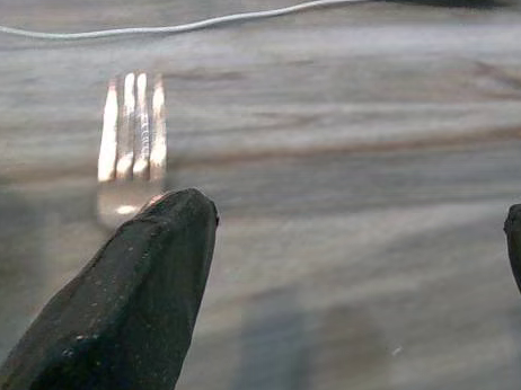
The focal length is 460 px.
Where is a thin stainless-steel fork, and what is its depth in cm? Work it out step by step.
Location: (131, 160)
Edge pixels: (100, 149), (166, 152)
Span in pixels = √((166 − 100)² + (152 − 149)²) = 66 px
True span ≈ 2.7 cm
Depth = focal length × true span ÷ span in pixels = 460 × 2.7 ÷ 66 = 18.8 cm
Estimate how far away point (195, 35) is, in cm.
27.8
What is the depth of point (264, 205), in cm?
17.4
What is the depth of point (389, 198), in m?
0.183
